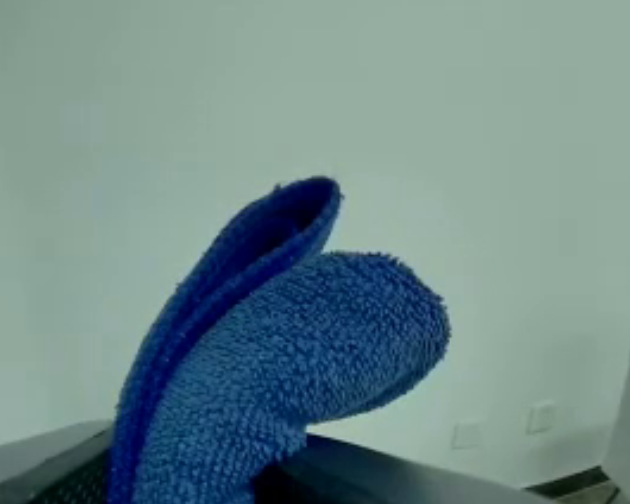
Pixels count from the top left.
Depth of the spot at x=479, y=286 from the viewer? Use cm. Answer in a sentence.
The distance from the camera to the spot at x=479, y=286 is 101.9 centimetres.

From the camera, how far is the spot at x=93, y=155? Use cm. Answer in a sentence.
Looking through the camera, the spot at x=93, y=155 is about 84.9 centimetres away.

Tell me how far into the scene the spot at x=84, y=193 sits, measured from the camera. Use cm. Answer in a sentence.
In camera coordinates, the spot at x=84, y=193 has a depth of 85.8 centimetres.

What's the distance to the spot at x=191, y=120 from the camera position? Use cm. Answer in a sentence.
The z-distance from the camera to the spot at x=191, y=120 is 87.3 centimetres.

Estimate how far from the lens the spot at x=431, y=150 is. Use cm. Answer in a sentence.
The range from the camera to the spot at x=431, y=150 is 95.7 centimetres.

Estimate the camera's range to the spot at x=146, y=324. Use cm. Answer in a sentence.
The distance between the lens and the spot at x=146, y=324 is 93.1 centimetres.

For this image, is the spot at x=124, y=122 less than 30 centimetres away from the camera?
No

